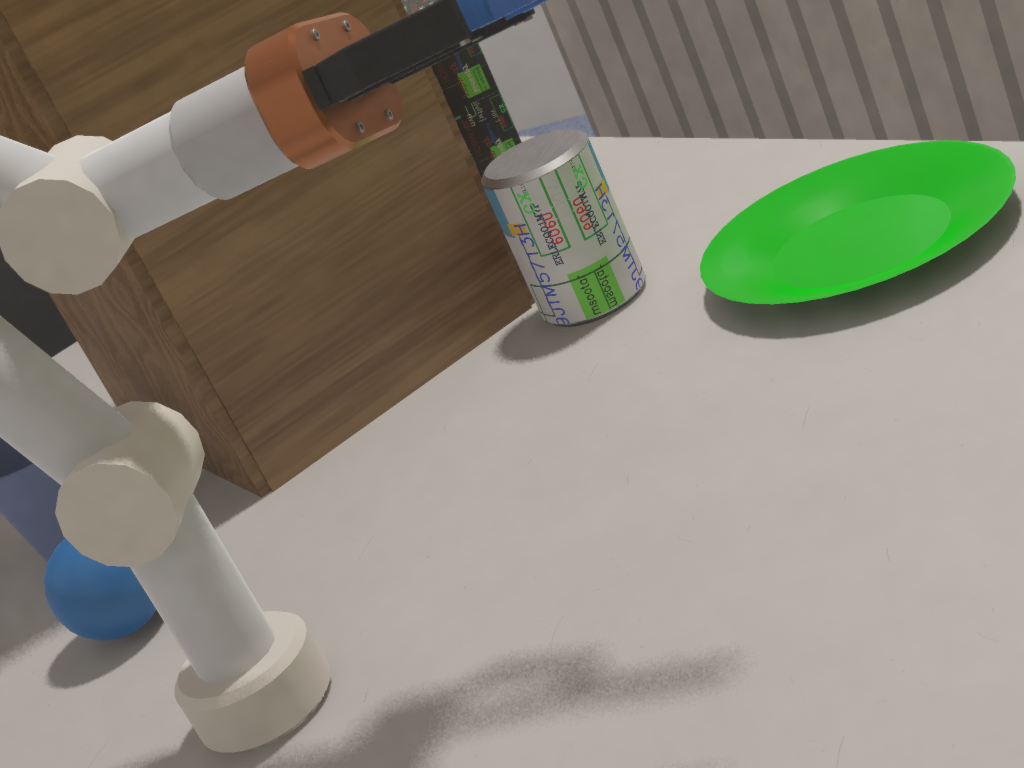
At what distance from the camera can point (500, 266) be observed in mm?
1072

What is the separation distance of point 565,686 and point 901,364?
10.21 inches

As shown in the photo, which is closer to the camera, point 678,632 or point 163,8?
point 678,632

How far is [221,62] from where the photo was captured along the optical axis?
94.3 cm

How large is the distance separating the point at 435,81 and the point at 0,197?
15.74 inches

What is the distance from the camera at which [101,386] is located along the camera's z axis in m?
1.32

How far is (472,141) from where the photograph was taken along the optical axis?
1.21m

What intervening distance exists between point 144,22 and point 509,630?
1.368ft

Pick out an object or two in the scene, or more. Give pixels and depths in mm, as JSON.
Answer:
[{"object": "plate", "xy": [857, 222], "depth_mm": 986}]

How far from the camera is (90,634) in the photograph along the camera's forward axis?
2.923ft

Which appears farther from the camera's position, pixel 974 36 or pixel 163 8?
pixel 974 36

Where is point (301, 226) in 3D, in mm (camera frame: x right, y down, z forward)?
(-131, -98, 987)

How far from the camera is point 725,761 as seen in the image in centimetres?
61.9

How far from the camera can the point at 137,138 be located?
2.238 feet

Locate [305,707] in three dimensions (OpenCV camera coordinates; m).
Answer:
(-0.099, 0.154, 0.759)

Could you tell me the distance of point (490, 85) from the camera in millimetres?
1196

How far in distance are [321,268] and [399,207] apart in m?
0.07

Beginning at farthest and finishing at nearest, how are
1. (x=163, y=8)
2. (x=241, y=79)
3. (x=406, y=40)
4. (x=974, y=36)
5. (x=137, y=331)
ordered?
(x=974, y=36)
(x=137, y=331)
(x=163, y=8)
(x=241, y=79)
(x=406, y=40)
